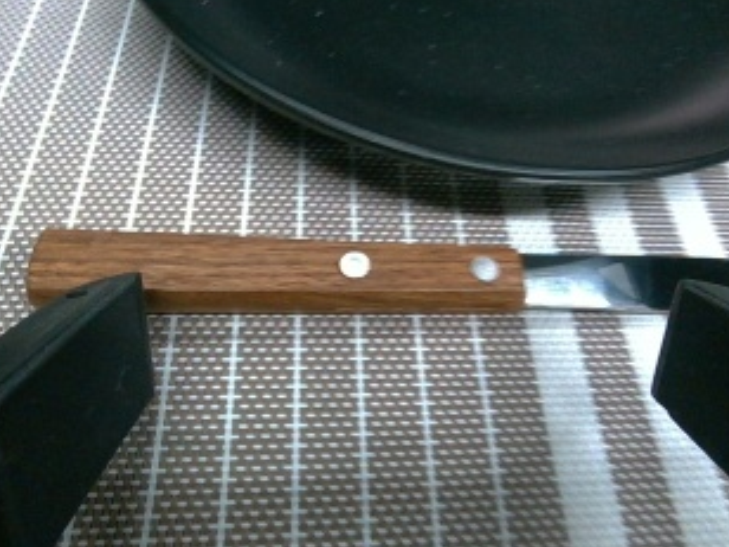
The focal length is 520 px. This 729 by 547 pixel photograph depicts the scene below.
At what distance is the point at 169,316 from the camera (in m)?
0.106

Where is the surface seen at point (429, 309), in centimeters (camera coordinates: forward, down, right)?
(10.9, 0.7, 1.4)

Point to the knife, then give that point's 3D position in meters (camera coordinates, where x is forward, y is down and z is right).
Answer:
(280,273), at (0.101, 0.000, -0.017)

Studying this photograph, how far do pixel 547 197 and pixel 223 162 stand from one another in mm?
83

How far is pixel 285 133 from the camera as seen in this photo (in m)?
0.133

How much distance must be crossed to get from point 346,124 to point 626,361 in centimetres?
7.9

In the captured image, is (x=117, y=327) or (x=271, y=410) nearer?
(x=117, y=327)

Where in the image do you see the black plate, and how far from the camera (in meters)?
[517, 74], 0.141 meters

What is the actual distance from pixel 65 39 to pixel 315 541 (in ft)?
0.475

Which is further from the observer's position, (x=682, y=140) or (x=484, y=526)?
(x=682, y=140)

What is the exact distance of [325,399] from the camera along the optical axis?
0.102 metres

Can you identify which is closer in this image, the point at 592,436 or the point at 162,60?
the point at 592,436

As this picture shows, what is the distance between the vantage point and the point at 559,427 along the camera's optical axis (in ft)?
0.344

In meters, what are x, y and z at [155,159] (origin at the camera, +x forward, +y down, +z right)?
(0.125, -0.028, -0.052)

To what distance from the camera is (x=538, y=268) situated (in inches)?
4.67

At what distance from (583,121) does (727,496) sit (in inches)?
3.45

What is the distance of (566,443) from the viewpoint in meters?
0.103

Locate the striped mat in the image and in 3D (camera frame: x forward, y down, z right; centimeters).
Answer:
[327, 443], at (9.8, 3.3, -0.7)

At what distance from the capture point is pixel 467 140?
11.0 centimetres

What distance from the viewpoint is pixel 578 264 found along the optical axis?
0.396 feet
